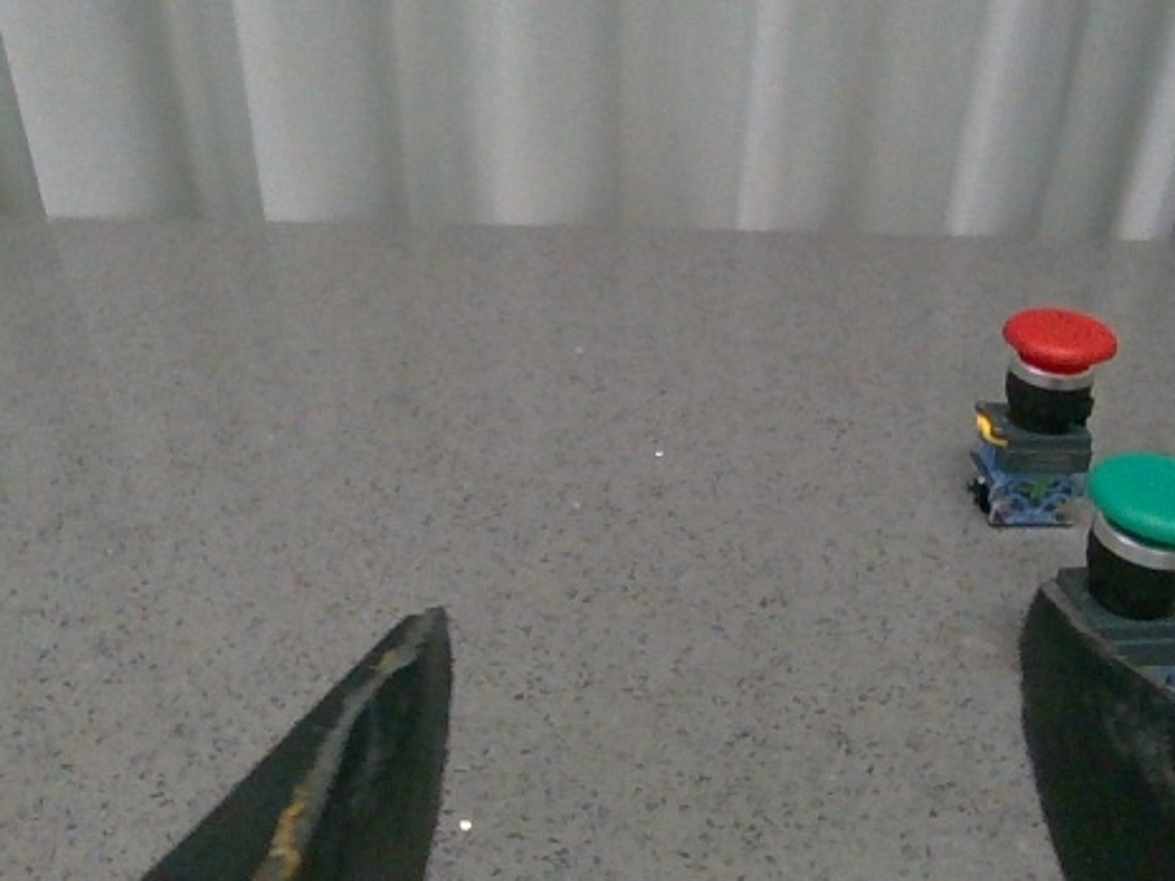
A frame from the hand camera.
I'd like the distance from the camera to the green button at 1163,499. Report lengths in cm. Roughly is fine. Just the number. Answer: 26
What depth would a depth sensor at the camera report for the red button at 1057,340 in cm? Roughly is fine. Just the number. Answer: 35
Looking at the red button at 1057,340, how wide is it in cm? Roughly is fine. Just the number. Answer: 4
